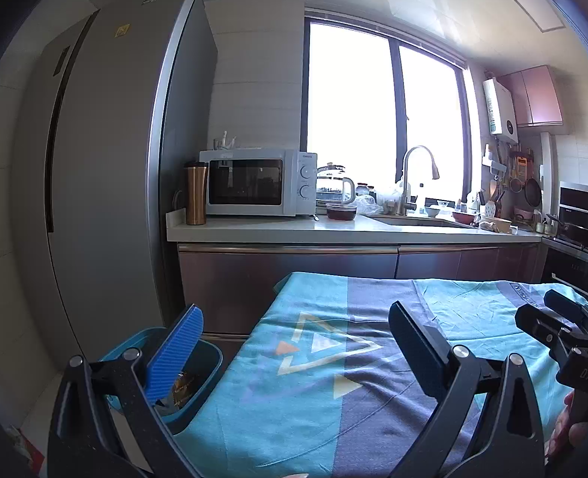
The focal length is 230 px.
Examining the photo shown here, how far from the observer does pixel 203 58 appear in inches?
29.04

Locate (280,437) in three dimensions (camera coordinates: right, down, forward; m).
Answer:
(-0.013, 0.179, 0.151)

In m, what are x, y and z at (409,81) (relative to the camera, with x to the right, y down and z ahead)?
(0.843, -1.159, 1.238)

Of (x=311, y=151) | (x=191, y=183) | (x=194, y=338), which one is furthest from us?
(x=311, y=151)

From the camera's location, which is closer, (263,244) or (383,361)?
(383,361)

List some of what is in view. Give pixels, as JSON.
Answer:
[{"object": "teal plastic bin", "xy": [204, 374]}]

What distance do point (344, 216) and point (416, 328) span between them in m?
0.866

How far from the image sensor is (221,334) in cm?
72.1

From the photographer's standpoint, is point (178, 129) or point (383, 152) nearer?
point (178, 129)

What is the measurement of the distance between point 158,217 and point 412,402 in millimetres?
710

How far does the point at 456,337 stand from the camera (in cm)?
28.0

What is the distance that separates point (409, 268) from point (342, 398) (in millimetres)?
656

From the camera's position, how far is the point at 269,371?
0.783 ft

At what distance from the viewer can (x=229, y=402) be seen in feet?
0.607

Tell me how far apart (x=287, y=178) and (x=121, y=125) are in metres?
0.577

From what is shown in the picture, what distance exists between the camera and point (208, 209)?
81.9 centimetres

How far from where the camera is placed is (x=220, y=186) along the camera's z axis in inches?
31.99

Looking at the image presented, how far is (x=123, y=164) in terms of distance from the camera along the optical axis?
0.477 metres
